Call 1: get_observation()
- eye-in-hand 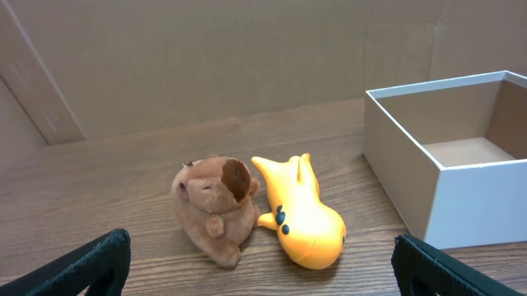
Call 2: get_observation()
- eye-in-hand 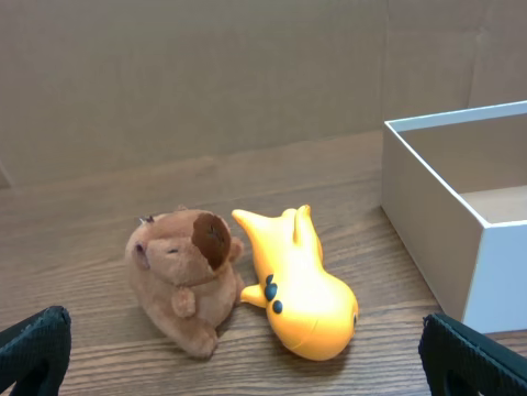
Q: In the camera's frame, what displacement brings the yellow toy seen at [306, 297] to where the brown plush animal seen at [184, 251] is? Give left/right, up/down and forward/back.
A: left 8.3 centimetres, then up 3.0 centimetres, then forward 0.7 centimetres
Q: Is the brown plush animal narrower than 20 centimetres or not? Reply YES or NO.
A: YES
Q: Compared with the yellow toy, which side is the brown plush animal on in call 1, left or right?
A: left
